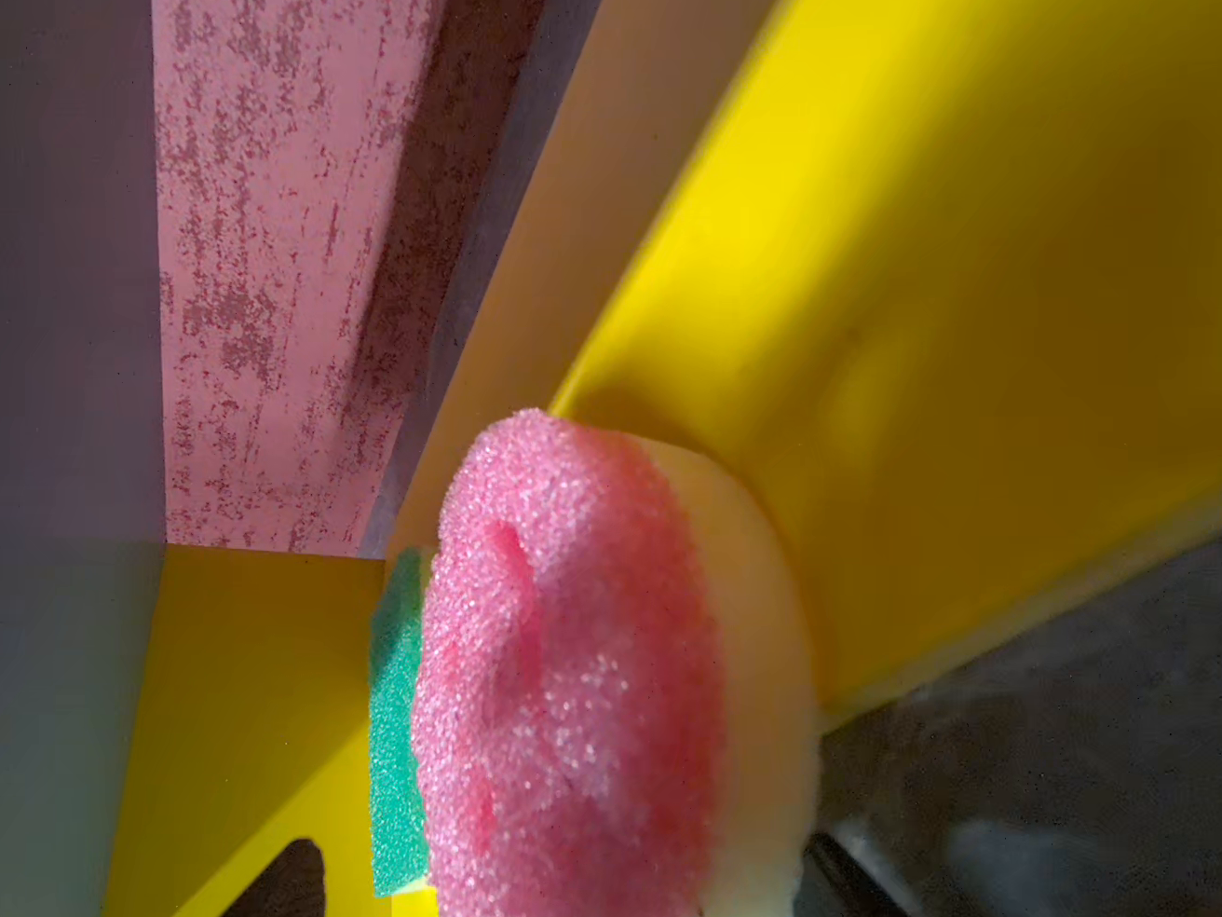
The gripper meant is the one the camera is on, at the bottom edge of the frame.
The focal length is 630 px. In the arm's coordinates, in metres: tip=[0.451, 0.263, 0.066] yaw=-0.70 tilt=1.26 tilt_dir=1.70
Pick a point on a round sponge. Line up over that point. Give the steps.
Round sponge: pixel (567, 705)
Going straight down, the gripper lands at: (558, 867)
Error right in the picture ≈ 0.002 m
Error up in the picture ≈ 0.023 m
Picture right, in the arm's axes = (cos(yaw), sin(yaw)) = (cos(-0.70), sin(-0.70)) = (0.765, -0.644)
Picture up, in the arm's axes = (-sin(yaw), cos(yaw)) = (0.644, 0.765)
Move = error right * picture right + error up * picture up = 0.002 * (0.765, -0.644) + 0.023 * (0.644, 0.765) = (0.016, 0.016) m
New position = tip + move = (0.451, 0.263) + (0.016, 0.016) = (0.467, 0.279) m
Length of the move = sqrt(0.016^2 + 0.016^2) = 0.023 m
Already lined up (within 0.02 m)? 0.023 >= 0.02, so no
